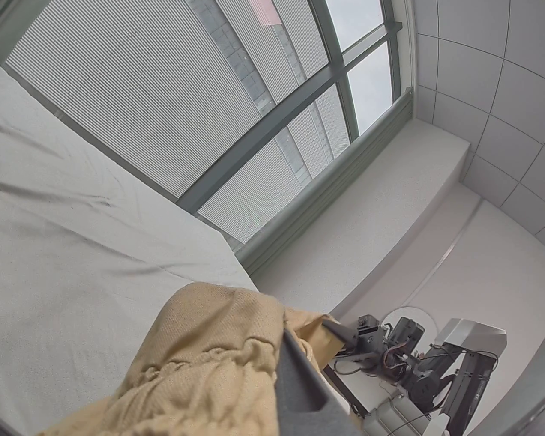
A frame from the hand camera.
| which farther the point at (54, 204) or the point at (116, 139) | point at (116, 139) |
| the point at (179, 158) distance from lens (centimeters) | 129 |
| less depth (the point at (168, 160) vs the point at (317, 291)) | point at (168, 160) |
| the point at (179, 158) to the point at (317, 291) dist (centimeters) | 158 |
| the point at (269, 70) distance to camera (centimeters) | 129 |
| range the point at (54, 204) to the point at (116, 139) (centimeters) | 76 |
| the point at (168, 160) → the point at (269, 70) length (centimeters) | 88 |
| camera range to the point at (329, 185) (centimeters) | 206 |
